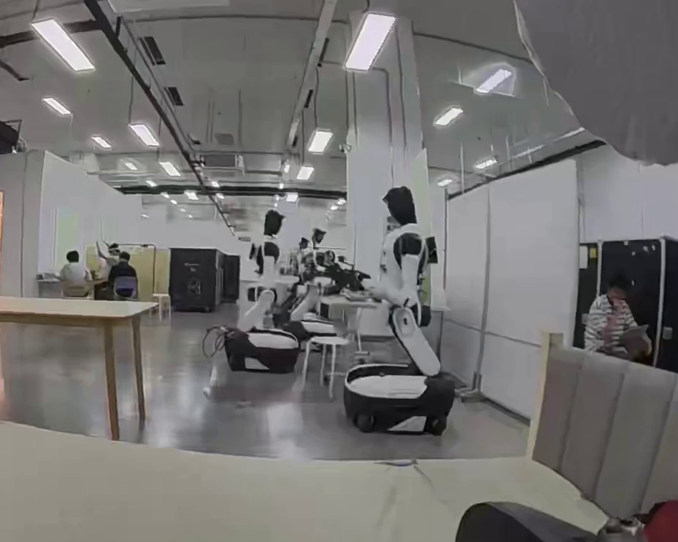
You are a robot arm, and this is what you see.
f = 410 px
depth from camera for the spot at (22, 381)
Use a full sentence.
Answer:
The z-distance from the camera to the spot at (22, 381) is 2.73 metres.
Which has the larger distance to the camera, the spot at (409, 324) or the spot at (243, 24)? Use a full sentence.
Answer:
Between the spot at (409, 324) and the spot at (243, 24), the one lying at greater depth is the spot at (243, 24).
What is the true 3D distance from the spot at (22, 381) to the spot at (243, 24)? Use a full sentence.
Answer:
A straight line from the spot at (22, 381) to the spot at (243, 24) would be 6.15 metres long.
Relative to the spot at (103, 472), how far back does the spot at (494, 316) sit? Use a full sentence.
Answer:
With the spot at (103, 472) set to zero depth, the spot at (494, 316) sits at 2.51 metres.
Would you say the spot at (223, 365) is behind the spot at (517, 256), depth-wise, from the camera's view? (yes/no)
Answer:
Yes.
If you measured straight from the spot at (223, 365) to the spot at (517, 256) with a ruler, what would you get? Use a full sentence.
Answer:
Going straight from the spot at (223, 365) to the spot at (517, 256) covers 2.95 metres.
